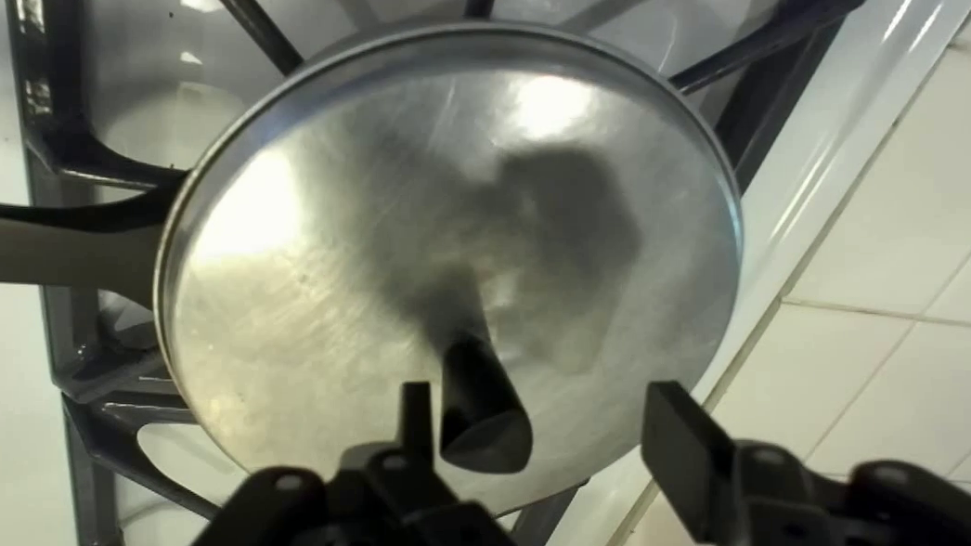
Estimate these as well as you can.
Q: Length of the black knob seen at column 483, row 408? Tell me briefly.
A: Looks like 33 millimeters.
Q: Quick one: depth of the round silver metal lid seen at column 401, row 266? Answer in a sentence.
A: The depth is 166 millimeters.
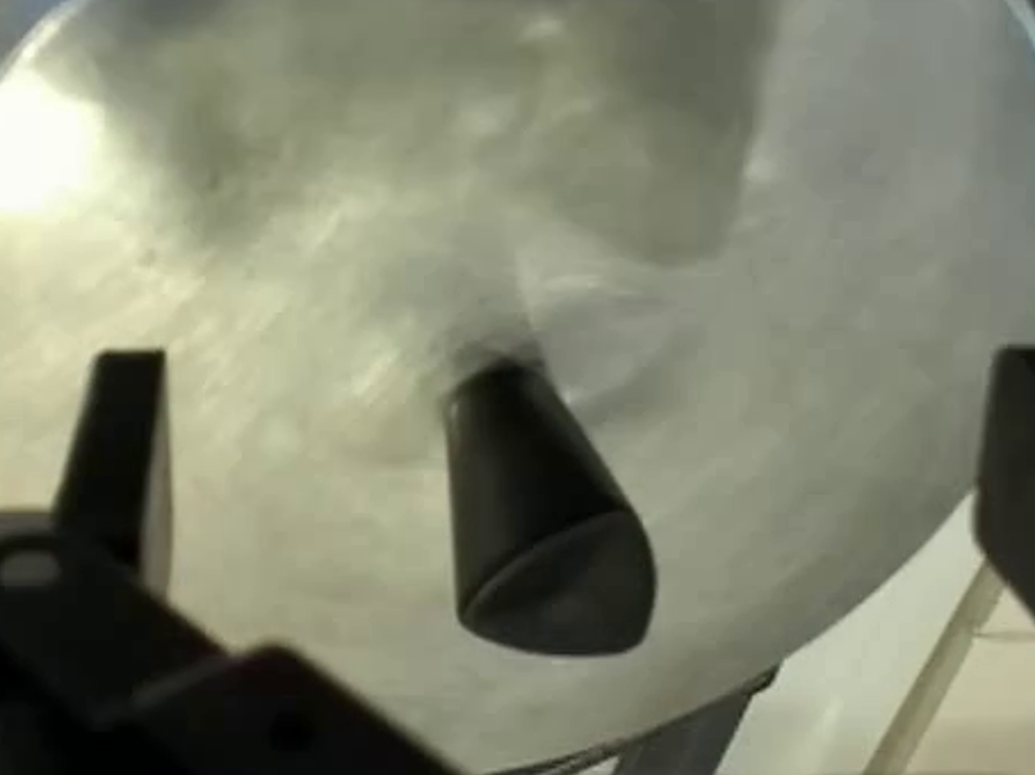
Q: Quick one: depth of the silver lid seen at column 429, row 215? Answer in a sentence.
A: The depth is 193 millimeters.
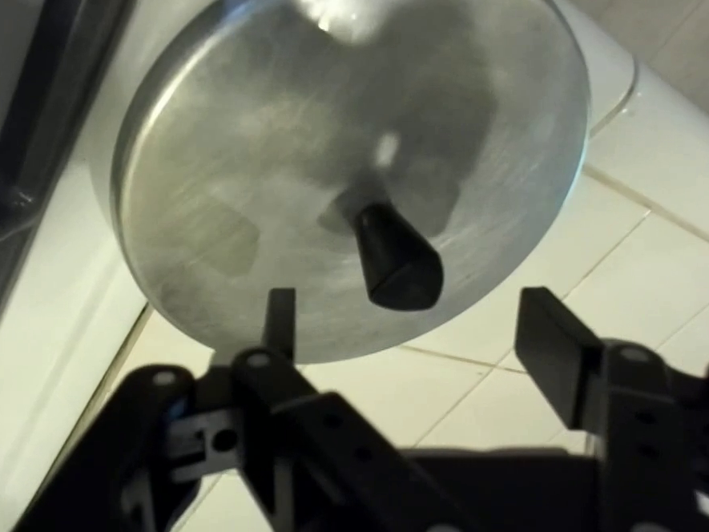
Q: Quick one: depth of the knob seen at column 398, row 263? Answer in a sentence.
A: The depth is 165 millimeters.
